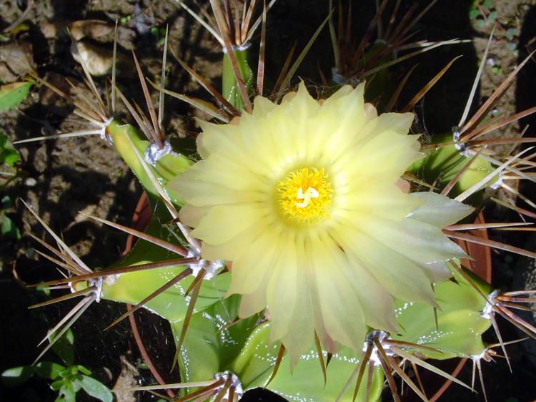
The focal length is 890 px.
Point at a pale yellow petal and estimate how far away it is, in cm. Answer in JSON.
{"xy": [289, 302], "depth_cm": 23.3}
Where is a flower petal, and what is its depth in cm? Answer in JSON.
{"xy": [438, 209], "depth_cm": 23.5}
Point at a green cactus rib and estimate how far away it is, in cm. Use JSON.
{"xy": [139, 144], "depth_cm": 27.5}
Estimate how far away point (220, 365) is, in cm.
26.6
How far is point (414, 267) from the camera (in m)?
0.234
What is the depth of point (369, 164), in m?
0.238
